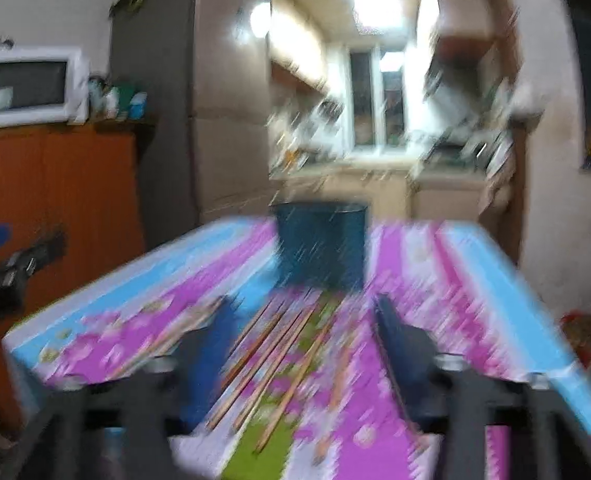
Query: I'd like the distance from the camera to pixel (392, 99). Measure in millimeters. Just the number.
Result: 3446
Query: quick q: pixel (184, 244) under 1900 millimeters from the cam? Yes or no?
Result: Yes.
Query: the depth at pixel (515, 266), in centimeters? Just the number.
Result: 140.7
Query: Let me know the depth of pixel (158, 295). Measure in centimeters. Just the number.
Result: 50.0
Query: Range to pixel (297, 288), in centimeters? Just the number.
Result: 50.2
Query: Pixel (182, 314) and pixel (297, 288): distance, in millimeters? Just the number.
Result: 184
